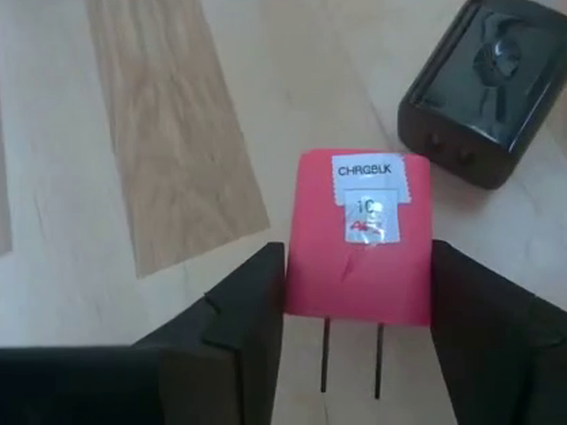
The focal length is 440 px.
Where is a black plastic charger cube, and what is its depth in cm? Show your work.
Location: (483, 91)
Edge pixels: (439, 165), (538, 4)
Span in pixels = √((538 − 439)² + (165 − 4)²) = 189 px
Actual span ≈ 4.6 cm
Distance = focal length × actual span ÷ span in pixels = 440 × 4.6 ÷ 189 = 10.7 cm
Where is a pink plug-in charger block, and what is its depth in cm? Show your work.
Location: (360, 257)
Edge pixels: (357, 319), (367, 151)
Span in pixels = √((367 − 357)² + (319 − 151)²) = 168 px
Actual span ≈ 3.7 cm
Distance = focal length × actual span ÷ span in pixels = 440 × 3.7 ÷ 168 = 9.7 cm
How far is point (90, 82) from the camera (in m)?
0.17
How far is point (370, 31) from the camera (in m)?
0.15
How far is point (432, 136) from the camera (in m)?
0.11
